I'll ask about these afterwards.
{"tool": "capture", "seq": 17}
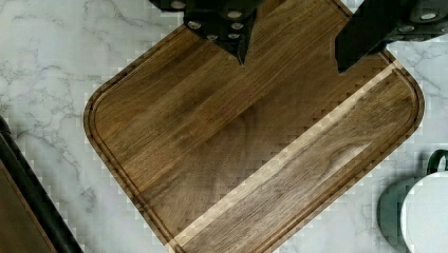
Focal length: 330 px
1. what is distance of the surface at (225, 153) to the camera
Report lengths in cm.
42.9 cm.
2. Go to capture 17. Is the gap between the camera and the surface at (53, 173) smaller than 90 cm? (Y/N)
Y.
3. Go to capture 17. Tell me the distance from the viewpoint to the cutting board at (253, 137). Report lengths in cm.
43.2 cm.
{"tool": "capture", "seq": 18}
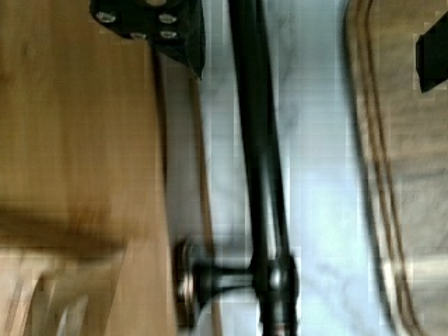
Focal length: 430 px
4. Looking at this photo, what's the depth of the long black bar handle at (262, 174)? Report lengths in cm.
24.3 cm.
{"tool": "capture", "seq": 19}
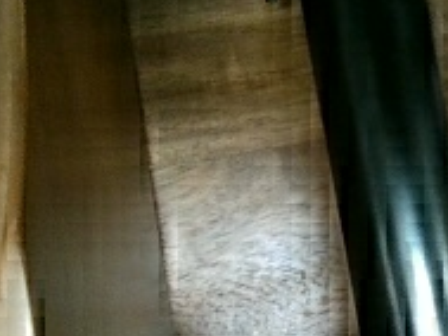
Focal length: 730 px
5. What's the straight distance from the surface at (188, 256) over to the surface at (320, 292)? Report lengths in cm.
3.4 cm.
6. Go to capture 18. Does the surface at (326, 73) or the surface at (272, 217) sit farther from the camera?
The surface at (326, 73).
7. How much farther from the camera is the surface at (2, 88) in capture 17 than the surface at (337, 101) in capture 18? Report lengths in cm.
15.3 cm.
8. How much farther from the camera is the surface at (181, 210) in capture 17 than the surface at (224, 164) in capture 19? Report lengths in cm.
23.5 cm.
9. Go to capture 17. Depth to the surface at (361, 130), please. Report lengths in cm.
43.2 cm.
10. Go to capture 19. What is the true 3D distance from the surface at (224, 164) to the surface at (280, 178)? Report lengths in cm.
1.5 cm.
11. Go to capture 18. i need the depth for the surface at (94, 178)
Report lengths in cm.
21.0 cm.
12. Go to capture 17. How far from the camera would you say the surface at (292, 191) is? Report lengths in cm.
42.0 cm.
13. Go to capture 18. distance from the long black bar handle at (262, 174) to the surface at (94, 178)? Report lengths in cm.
9.1 cm.
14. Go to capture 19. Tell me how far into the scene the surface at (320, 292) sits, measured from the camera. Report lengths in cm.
17.9 cm.
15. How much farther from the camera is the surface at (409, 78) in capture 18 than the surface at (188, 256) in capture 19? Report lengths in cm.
11.6 cm.
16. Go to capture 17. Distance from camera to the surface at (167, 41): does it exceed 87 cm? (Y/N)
N.
